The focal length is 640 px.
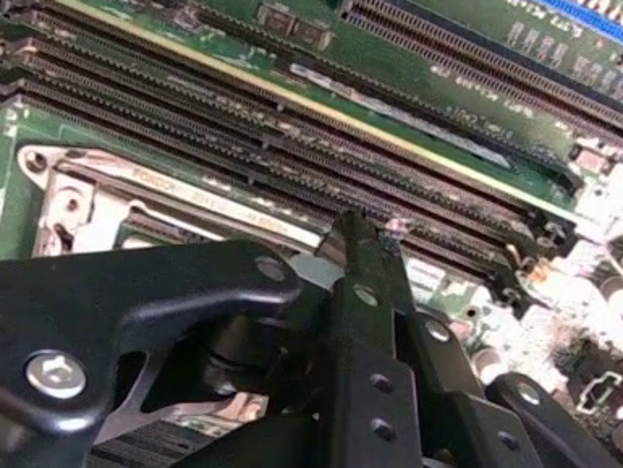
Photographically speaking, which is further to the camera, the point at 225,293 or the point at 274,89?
the point at 274,89

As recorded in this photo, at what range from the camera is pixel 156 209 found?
6.65 inches

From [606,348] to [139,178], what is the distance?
0.464 ft

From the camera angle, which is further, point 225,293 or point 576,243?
point 576,243

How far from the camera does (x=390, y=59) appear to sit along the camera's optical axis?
0.512 feet

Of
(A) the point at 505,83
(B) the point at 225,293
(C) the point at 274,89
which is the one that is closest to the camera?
(B) the point at 225,293

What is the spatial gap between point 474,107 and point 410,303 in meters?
0.059

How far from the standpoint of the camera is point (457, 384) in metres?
0.106

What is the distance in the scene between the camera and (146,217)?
0.561 feet

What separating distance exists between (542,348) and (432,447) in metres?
0.107

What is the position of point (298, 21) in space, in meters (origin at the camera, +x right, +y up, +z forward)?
(-0.003, 0.049, 0.153)

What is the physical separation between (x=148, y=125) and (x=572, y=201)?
4.05 inches

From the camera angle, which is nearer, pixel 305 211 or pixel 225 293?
pixel 225 293

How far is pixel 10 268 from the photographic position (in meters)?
0.083

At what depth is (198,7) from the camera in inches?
5.94

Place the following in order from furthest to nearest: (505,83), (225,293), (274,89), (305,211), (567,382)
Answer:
(567,382), (305,211), (505,83), (274,89), (225,293)

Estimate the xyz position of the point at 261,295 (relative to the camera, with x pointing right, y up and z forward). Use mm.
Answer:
(-8, -10, 105)

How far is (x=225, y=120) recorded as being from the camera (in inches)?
6.24

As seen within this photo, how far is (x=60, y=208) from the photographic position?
168 millimetres

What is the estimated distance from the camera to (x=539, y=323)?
186mm

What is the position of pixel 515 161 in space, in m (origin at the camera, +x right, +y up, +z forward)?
(0.049, 0.017, 0.155)

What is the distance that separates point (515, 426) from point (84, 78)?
12.2 cm
